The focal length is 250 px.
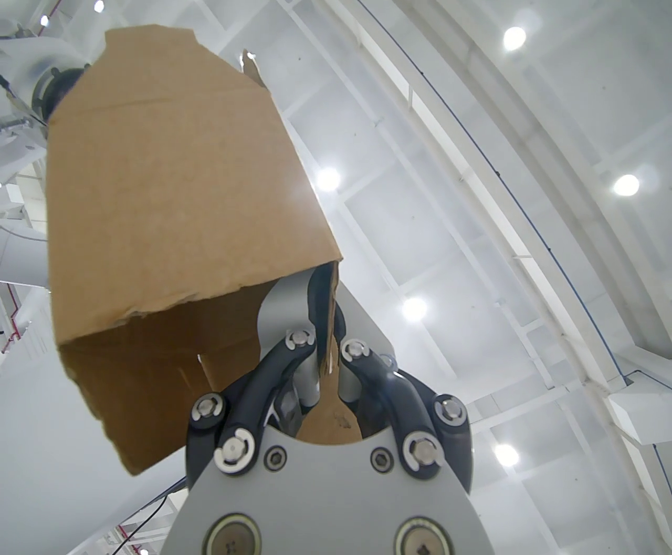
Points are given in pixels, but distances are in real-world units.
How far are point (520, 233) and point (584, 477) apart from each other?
4477 millimetres

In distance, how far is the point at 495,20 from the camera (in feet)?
10.196

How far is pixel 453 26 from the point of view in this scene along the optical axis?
3.627 m

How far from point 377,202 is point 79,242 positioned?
17.151 ft

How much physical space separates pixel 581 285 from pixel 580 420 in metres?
2.424

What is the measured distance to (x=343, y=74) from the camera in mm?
4694

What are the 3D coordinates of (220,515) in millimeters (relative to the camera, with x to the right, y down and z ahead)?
(-24, 52, 53)

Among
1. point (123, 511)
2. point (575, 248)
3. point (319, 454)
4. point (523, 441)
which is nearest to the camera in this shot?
point (319, 454)

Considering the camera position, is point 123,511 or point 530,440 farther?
point 530,440

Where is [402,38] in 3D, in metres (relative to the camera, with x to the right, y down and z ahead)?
(1.322, -4.317, 4.146)

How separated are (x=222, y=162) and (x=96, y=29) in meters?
7.623

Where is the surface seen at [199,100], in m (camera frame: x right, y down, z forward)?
(-0.061, -0.088, 0.115)

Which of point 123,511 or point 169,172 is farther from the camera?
point 123,511

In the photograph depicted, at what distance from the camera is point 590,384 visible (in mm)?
3950

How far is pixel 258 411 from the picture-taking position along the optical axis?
73 millimetres

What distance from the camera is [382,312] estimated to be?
510.7 centimetres

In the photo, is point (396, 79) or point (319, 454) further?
point (396, 79)

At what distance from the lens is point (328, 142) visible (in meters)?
5.021

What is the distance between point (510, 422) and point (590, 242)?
335.5 cm

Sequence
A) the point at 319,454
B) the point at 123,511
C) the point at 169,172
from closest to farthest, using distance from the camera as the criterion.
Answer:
1. the point at 319,454
2. the point at 169,172
3. the point at 123,511

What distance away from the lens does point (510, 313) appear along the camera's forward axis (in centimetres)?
438.2

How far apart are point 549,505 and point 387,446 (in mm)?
6968

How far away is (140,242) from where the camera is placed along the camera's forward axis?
0.094m
